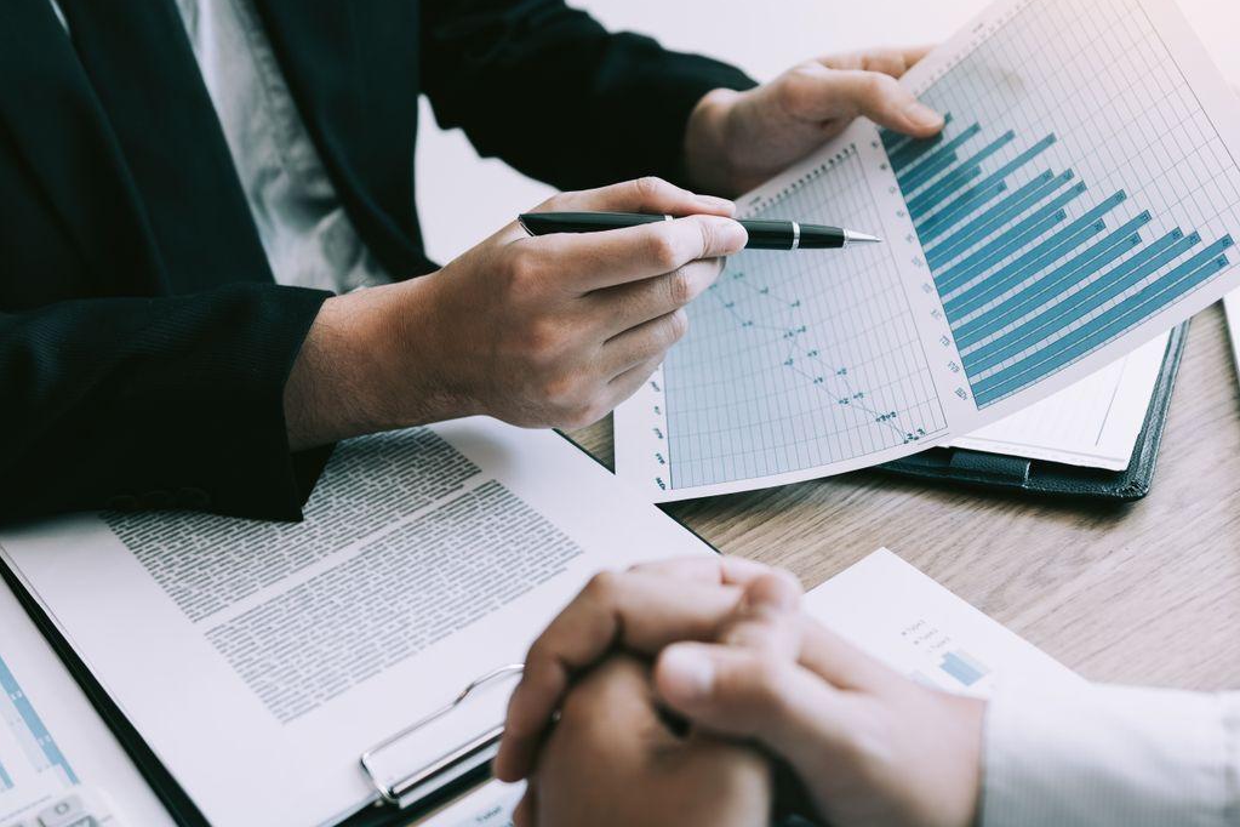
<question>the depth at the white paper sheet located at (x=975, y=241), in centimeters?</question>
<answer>Around 58.3 cm</answer>
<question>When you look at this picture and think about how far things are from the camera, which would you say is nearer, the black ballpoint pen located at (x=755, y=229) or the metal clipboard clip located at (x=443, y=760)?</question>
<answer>The metal clipboard clip</answer>
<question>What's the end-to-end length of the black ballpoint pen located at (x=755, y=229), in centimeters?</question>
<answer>Around 13.3 cm</answer>
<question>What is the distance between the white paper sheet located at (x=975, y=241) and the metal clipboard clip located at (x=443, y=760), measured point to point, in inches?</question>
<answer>Around 10.7 in</answer>
